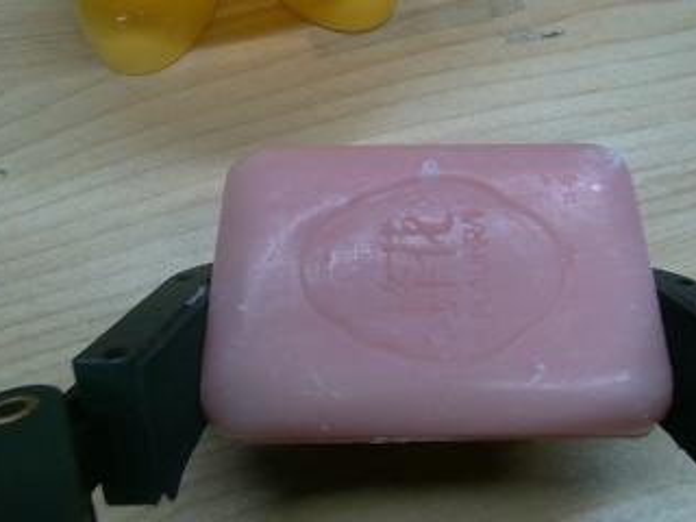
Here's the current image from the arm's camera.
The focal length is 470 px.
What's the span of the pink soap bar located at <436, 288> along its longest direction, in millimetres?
71 millimetres
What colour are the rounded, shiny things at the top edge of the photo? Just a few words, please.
Yellow-orange
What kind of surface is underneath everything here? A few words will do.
A light wood-grain surface
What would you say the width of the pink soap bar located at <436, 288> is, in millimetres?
47 millimetres
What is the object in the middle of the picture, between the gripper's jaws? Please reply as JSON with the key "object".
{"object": "bar of soap"}
